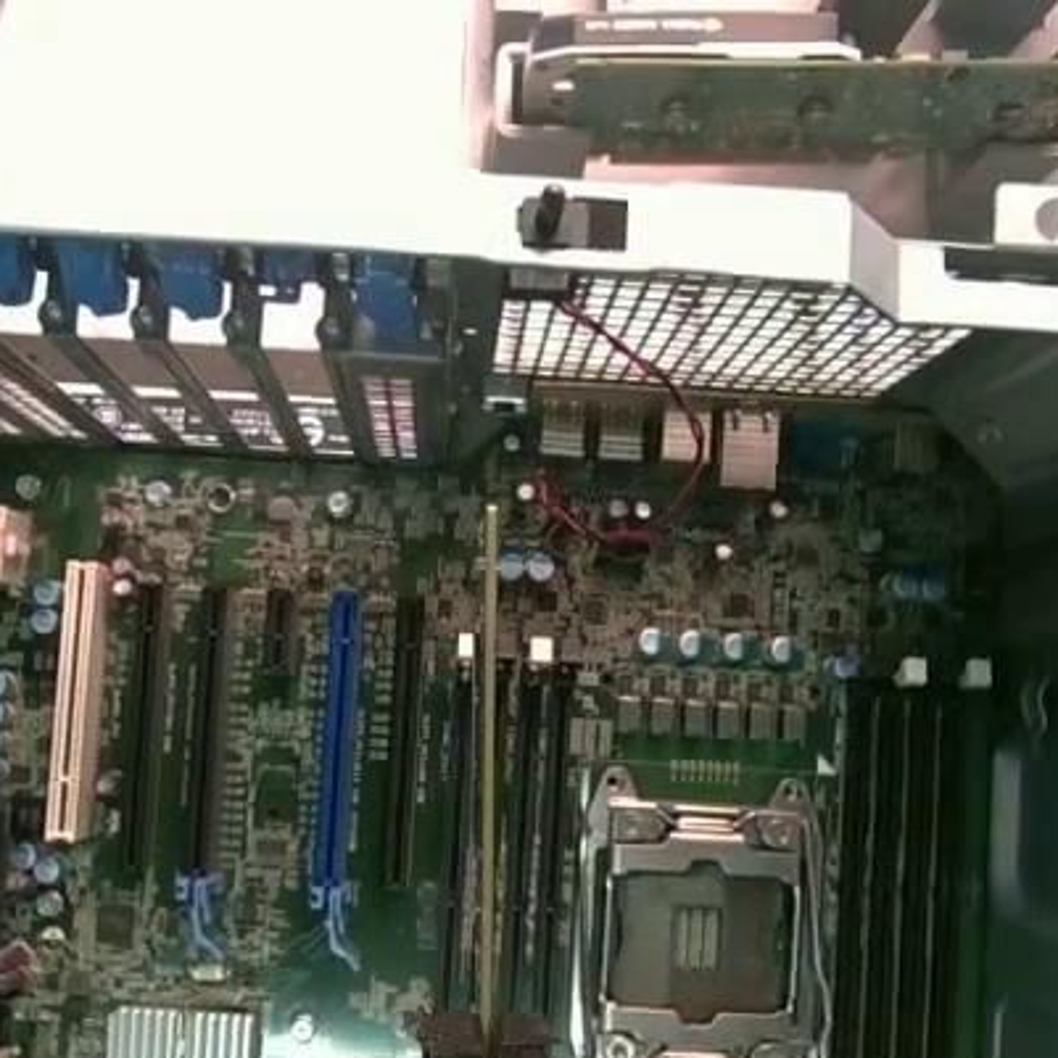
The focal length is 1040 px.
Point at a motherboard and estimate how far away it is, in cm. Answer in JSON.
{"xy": [352, 750], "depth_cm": 32.8}
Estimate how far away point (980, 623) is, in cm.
33.2
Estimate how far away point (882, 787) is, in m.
0.327
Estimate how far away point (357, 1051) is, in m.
0.325
